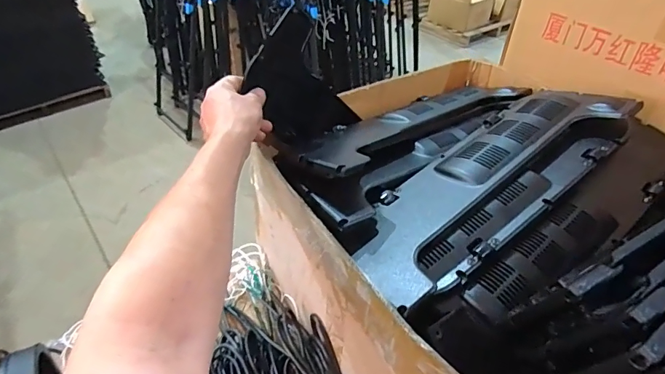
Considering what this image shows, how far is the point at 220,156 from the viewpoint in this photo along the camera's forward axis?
44.4 cm

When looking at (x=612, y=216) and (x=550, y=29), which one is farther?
(x=550, y=29)

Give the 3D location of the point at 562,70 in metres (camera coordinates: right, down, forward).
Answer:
(0.409, -0.206, 0.731)

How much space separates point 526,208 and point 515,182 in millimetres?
45

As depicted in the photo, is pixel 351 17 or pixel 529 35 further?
pixel 351 17

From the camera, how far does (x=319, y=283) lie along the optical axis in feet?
1.804

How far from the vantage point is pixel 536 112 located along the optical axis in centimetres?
62.9

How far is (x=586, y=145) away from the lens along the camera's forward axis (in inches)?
23.15

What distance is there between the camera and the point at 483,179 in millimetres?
553

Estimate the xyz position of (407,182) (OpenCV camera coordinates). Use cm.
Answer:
(10.7, -0.6, 58.8)

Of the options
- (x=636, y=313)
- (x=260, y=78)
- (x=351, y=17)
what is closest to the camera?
(x=636, y=313)

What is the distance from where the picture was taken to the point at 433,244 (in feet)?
1.617

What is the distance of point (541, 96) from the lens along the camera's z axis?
26.72 inches

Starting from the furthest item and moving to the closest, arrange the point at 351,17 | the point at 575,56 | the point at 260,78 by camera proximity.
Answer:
the point at 351,17, the point at 575,56, the point at 260,78

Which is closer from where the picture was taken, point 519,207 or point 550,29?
point 519,207

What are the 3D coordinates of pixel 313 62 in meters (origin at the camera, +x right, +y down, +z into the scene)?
(-0.118, -0.763, 2.516)

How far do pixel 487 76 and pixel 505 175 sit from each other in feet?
1.306

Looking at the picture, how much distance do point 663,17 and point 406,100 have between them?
0.398 metres

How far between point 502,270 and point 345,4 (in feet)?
8.530

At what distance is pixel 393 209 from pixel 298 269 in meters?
0.175

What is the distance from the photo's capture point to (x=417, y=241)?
1.609 feet

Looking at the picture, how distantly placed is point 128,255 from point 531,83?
0.763m

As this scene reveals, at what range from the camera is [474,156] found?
57.9 cm
